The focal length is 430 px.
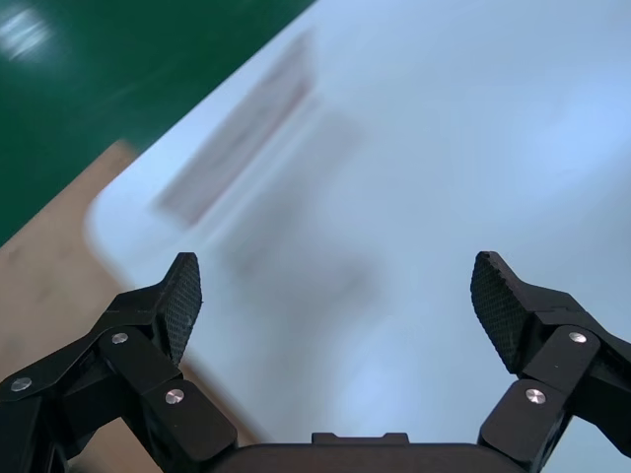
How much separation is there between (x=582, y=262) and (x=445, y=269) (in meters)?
0.150

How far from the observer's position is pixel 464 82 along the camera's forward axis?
47.0 cm

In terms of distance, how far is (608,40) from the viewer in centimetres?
48.8

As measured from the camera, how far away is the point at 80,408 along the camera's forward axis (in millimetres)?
96

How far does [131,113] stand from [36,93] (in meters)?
0.096

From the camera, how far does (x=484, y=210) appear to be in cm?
45.7

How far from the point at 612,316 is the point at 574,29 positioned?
12.52 inches

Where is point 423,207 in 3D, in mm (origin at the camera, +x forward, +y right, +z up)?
(451, 112, 30)

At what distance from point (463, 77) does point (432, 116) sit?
5.8 centimetres

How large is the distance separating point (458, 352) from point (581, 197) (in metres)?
0.216

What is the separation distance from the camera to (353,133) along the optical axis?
452 millimetres

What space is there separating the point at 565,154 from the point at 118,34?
49.2 cm

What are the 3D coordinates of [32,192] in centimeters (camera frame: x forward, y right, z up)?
(41.2, -28.0, 4.3)

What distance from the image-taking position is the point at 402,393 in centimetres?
42.3

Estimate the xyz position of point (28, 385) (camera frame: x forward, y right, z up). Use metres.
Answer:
(0.090, -0.063, -0.033)

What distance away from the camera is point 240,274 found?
1.388 feet

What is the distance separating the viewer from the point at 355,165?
44.8cm

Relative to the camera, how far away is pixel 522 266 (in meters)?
0.454
